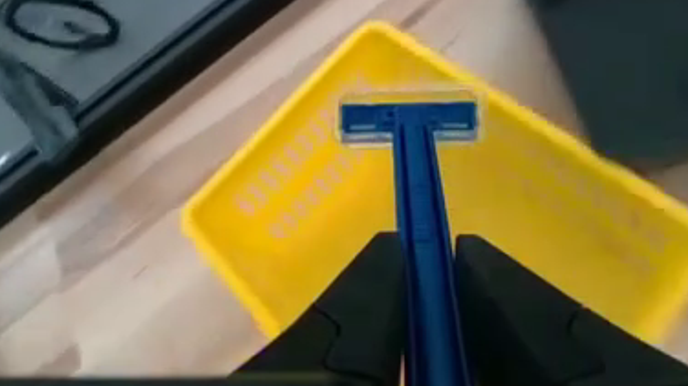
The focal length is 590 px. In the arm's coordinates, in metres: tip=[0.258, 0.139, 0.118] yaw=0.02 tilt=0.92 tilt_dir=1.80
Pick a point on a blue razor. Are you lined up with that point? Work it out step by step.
Blue razor: at (421, 242)
Going straight down, the gripper lands at: (431, 266)
Offset right in the image ≈ 0.000 m
Offset up in the image ≈ 0.001 m
Image right, in the arm's axes = (cos(yaw), sin(yaw)) = (cos(0.02), sin(0.02)) = (1.000, 0.020)
Image up, in the arm's axes = (-sin(yaw), cos(yaw)) = (-0.020, 1.000)
Move = offset right × image right + offset up × image up = 0.000 × (1.000, 0.020) + 0.001 × (-0.020, 1.000) = (0.000, 0.001) m
New position = tip + move = (0.258, 0.139) + (0.000, 0.001) = (0.258, 0.140) m
Length of the move = √(0.000² + 0.001²) = 0.001 m
Lined up (within 0.02 m)? 0.001 < 0.02, so yes
